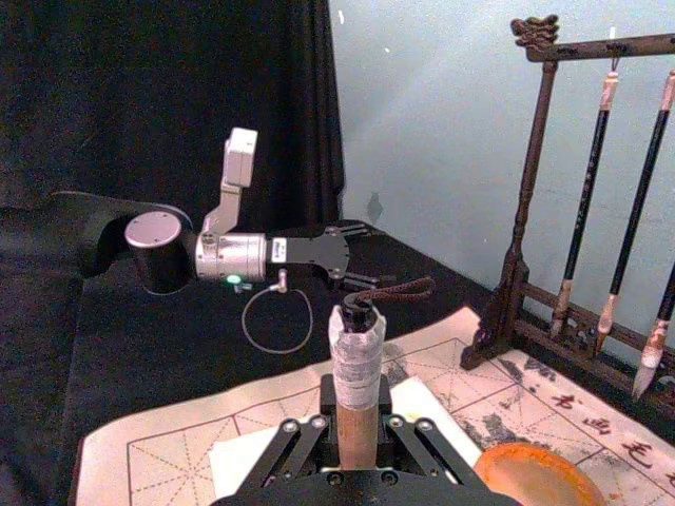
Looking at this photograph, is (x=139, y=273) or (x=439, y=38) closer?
(x=139, y=273)

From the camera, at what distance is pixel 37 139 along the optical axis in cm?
77.2

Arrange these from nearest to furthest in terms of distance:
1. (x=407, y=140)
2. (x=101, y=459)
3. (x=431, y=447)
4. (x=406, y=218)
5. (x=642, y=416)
(x=431, y=447)
(x=101, y=459)
(x=642, y=416)
(x=407, y=140)
(x=406, y=218)

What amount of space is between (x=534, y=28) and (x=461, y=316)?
37.1 cm

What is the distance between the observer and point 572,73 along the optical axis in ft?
1.61

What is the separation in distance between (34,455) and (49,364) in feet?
0.73

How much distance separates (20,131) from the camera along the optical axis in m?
0.76

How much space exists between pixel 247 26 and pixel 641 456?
987 millimetres

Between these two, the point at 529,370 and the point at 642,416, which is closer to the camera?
the point at 642,416

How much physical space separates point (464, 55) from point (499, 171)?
186 mm

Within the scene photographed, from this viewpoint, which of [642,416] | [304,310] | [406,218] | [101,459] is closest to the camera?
[101,459]

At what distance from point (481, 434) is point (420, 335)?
0.17m

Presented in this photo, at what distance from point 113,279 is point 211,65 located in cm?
49.6

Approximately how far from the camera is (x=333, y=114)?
101.6 centimetres

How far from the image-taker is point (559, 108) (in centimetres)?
51.2

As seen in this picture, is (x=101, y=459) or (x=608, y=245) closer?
(x=101, y=459)

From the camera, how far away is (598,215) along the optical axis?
0.50 metres

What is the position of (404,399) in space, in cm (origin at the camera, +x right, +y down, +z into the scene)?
(7.4, 15.6, 44.2)

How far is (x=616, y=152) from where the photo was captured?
462 millimetres

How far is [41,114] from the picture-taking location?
76.5 centimetres

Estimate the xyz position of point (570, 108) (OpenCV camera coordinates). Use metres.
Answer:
(0.286, -0.177, 0.501)

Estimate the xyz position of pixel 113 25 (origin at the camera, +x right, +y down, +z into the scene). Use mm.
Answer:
(-423, -435, 784)

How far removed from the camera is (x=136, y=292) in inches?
27.36
